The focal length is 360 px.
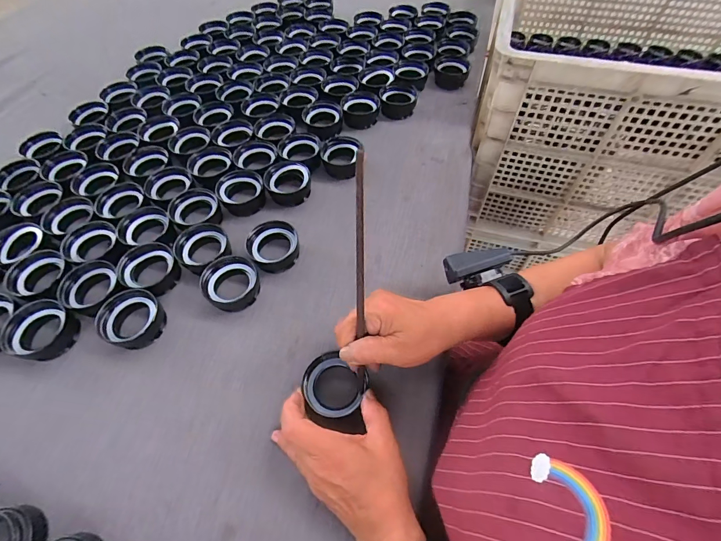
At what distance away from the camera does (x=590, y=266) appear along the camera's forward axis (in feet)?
1.206

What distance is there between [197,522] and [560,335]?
0.348m

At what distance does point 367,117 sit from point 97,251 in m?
0.481

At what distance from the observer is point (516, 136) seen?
66.6cm

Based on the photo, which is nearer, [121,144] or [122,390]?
[122,390]

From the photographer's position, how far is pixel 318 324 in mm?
435

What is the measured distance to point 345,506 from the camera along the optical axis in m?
0.292

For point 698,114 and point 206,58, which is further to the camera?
point 206,58

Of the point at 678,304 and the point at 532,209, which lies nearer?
the point at 678,304

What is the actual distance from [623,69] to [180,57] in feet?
2.666

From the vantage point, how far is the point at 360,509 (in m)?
0.284

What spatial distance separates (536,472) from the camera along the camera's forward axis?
21.1cm

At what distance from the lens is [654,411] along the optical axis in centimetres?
18.1

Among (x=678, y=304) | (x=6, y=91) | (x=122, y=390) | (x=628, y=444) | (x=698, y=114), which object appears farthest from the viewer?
(x=6, y=91)

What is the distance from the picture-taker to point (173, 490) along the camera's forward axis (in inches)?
13.32

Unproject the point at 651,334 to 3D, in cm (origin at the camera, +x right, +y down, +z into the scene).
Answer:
(16.4, 3.6, 20.2)

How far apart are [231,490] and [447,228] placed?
418 millimetres

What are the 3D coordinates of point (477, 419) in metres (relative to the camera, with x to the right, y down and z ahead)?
(0.093, 0.119, 0.286)

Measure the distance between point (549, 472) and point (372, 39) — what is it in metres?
0.840

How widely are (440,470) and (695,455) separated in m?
0.180

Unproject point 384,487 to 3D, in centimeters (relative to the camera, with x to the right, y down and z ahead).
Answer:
(2.0, 17.7, 29.2)

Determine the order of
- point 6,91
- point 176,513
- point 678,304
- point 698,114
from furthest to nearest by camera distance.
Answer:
point 6,91, point 698,114, point 176,513, point 678,304

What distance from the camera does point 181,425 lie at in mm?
368
